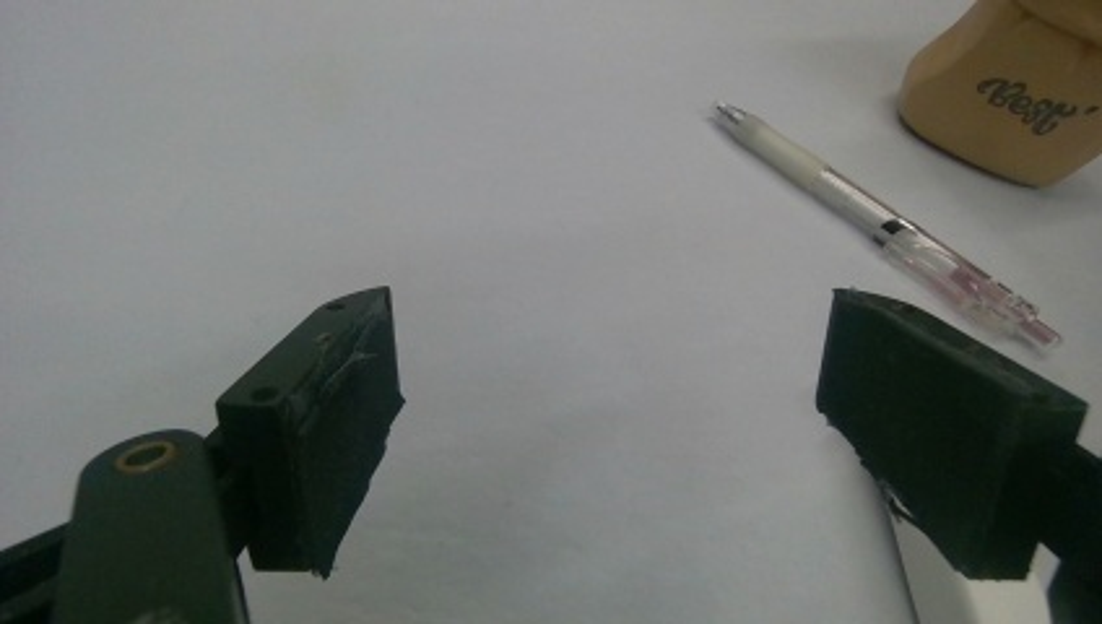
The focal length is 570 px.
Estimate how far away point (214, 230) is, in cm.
16.9
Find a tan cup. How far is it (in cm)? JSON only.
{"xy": [999, 97], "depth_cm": 22.8}
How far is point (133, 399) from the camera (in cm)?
13.5
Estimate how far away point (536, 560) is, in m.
0.128
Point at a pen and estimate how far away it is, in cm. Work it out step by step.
Position in the image: (916, 253)
Edges: (718, 115), (1054, 347)
Size in the image = √((1054 - 718)² + (347 - 115)²) = 408 px
Physical size ≈ 14.6 cm
Depth = focal length × physical size / size in the image = 570 × 14.6 / 408 = 20.4 cm
